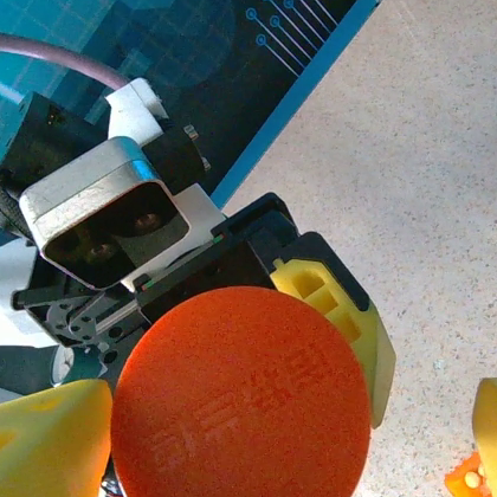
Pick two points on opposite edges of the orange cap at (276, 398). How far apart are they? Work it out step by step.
Physical span ≈ 4.8 cm
Edges: (115, 398), (367, 398)
Span in the image = 367 - 115 = 252 px
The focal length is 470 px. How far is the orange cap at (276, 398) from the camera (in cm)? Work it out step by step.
Depth = focal length * physical span / span in the image = 470 * 4.8 / 252 = 9.0 cm
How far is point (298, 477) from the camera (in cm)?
8.2
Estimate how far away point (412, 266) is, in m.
0.482
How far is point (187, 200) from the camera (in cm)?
19.3
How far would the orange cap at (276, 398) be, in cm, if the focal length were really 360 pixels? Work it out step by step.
Depth = focal length * physical span / span in the image = 360 * 4.8 / 252 = 6.9 cm
